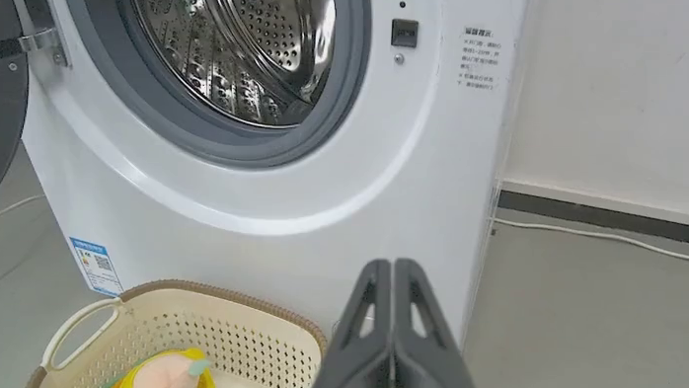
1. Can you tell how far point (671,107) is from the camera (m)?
0.818
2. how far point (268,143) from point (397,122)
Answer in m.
0.152
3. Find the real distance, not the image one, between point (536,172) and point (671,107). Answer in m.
0.259
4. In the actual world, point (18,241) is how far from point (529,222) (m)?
1.039
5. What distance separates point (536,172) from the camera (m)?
0.967
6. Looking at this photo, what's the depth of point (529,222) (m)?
0.996
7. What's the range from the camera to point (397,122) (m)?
0.462
